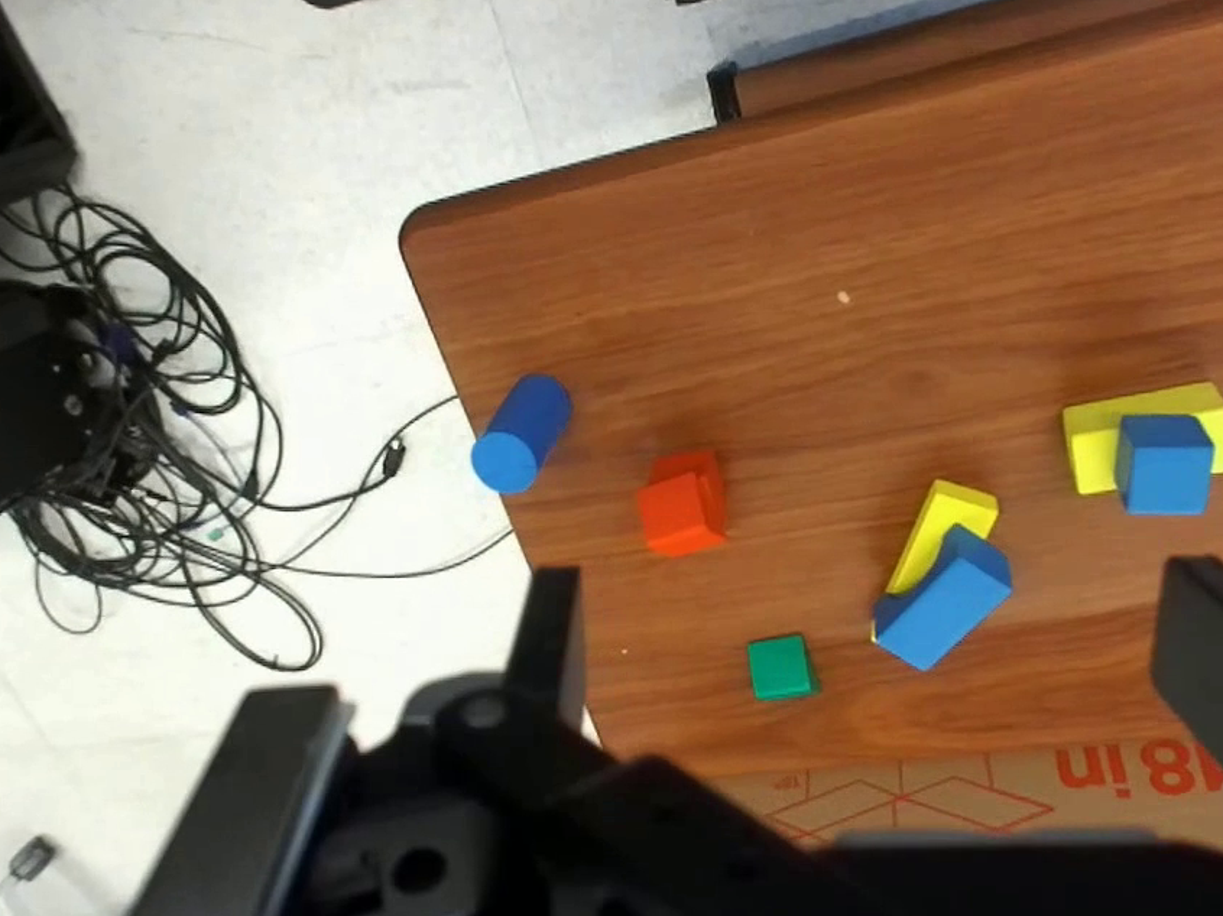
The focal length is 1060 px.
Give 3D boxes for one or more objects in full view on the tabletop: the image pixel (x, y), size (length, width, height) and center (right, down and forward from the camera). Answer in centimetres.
blue cylinder: [534, 416]; [3.2, 2.8, 6.4]; [-3.7, -1.6, 48.0] cm
red cube: [681, 506]; [3.5, 2.8, 5.2]; [3.4, 1.8, 48.8] cm
yellow rectangular block: [947, 504]; [5.6, 3.2, 2.6]; [15.3, 3.5, 48.2] cm

